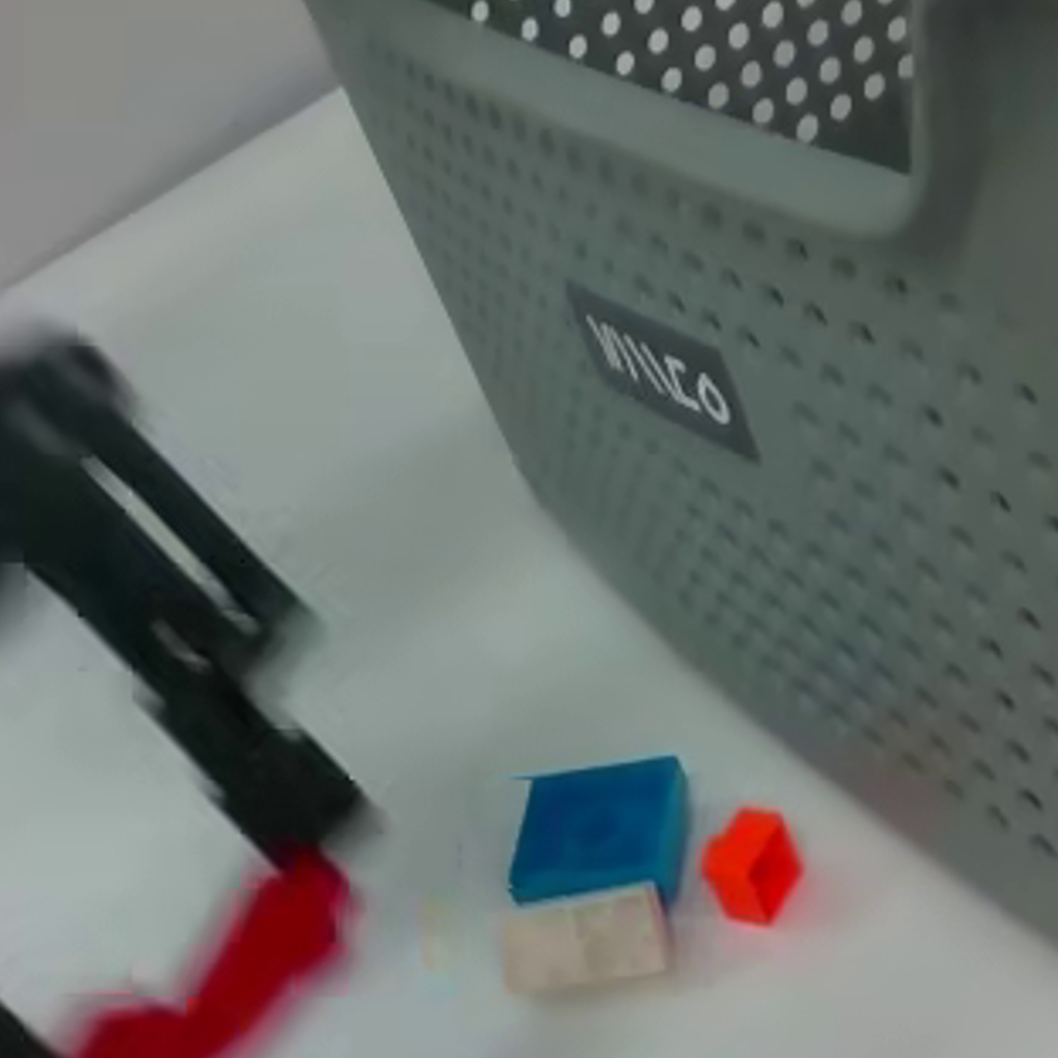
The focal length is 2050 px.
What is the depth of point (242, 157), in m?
0.753
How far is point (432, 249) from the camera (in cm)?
43.8
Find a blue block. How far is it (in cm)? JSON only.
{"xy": [608, 825], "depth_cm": 40.6}
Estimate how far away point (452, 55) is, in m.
0.336
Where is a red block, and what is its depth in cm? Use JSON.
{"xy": [751, 863], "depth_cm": 37.7}
